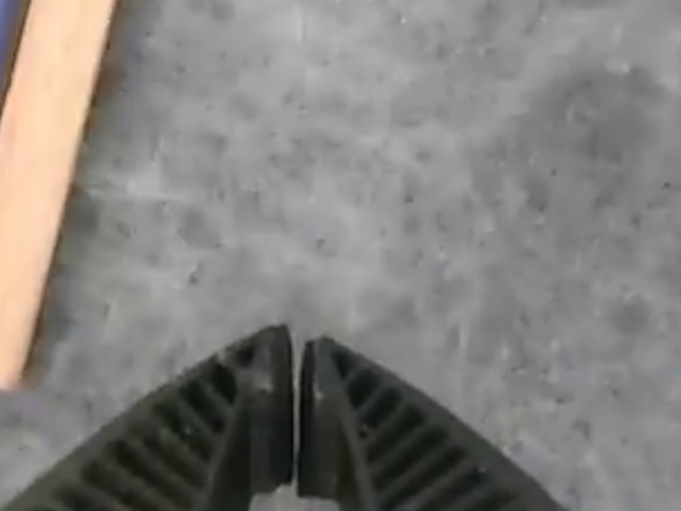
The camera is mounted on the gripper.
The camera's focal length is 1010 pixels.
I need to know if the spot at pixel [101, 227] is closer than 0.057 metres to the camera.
No.
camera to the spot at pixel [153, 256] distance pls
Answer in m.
0.135
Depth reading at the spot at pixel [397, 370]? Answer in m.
0.144
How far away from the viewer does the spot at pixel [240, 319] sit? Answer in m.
0.138
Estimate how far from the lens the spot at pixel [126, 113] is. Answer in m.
0.134
